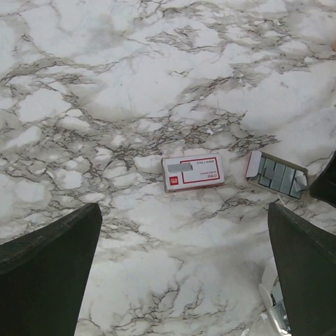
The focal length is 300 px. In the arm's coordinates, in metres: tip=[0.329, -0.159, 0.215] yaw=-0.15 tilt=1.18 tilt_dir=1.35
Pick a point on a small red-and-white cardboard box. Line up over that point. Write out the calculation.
Small red-and-white cardboard box: at (193, 171)
Going straight down, the gripper lands at: (161, 241)
Offset right in the picture ≈ 0.032 m
Offset up in the picture ≈ 0.076 m
Picture right, in the arm's axes = (cos(yaw), sin(yaw)) = (cos(-0.15), sin(-0.15)) = (0.989, -0.149)
Picture up, in the arm's axes = (-sin(yaw), cos(yaw)) = (0.149, 0.989)
Move = offset right * picture right + offset up * picture up = 0.032 * (0.989, -0.149) + 0.076 * (0.149, 0.989) = (0.043, 0.070) m
New position = tip + move = (0.329, -0.159) + (0.043, 0.070) = (0.372, -0.089) m
Distance to move = sqrt(0.043^2 + 0.070^2) = 0.082 m
Already lined up (within 0.02 m)? 0.082 >= 0.02, so no
